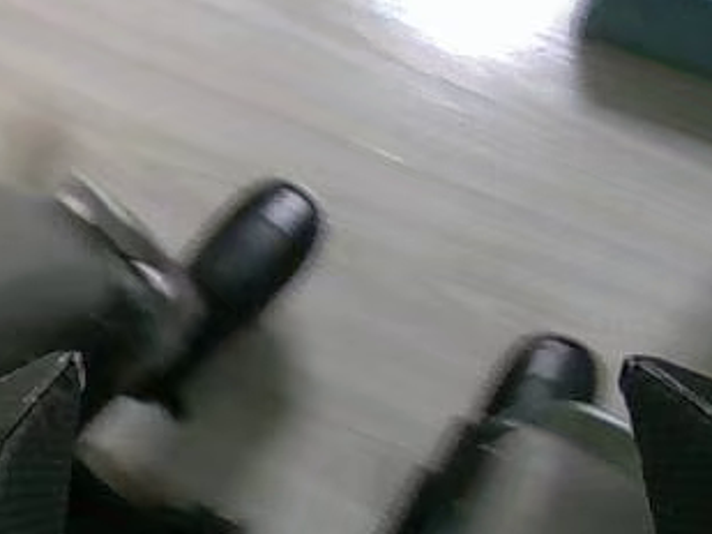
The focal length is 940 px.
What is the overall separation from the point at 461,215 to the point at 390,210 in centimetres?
4.7

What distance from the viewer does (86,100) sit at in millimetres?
651

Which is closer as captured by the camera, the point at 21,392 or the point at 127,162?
the point at 21,392

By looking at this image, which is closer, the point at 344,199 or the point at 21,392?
the point at 21,392

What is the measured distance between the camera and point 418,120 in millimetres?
624

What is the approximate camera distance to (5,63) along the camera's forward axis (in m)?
0.658

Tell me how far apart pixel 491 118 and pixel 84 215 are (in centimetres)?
36.4

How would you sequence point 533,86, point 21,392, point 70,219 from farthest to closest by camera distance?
point 533,86, point 70,219, point 21,392

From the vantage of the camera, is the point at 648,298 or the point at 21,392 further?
the point at 648,298

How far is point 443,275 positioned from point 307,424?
138mm

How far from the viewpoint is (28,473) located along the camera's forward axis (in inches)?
3.46

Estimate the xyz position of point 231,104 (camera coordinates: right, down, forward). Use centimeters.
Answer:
(-8.6, -11.2, 64.0)

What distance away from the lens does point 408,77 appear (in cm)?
62.3

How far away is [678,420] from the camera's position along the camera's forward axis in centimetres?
10.2

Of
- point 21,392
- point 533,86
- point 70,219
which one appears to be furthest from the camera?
point 533,86

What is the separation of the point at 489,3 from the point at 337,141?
0.436 ft

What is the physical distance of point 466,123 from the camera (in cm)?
62.2

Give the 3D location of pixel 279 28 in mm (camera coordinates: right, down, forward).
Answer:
(-52, -162, 631)

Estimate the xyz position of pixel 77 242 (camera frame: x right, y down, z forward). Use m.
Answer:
(-0.089, -0.008, 0.291)

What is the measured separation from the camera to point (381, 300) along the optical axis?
24.99 inches

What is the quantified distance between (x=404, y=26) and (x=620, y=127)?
15.4 centimetres

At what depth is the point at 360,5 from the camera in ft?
2.046

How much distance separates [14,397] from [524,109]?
0.554m
